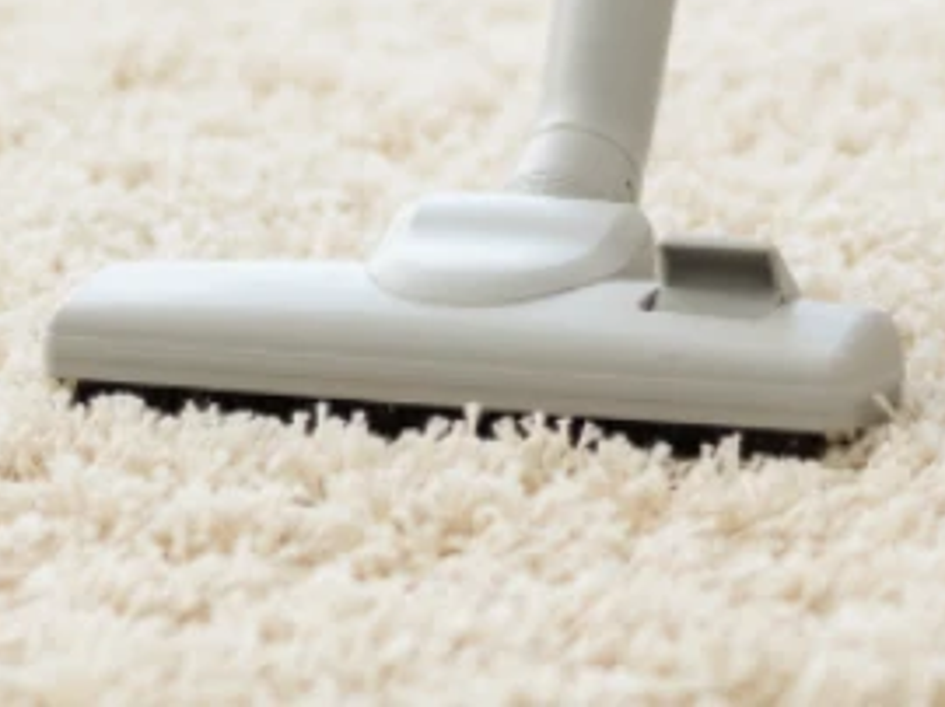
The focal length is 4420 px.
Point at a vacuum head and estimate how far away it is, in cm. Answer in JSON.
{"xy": [495, 330], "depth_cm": 152.5}
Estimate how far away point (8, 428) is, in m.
1.551
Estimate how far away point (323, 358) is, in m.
1.536
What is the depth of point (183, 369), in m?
1.553
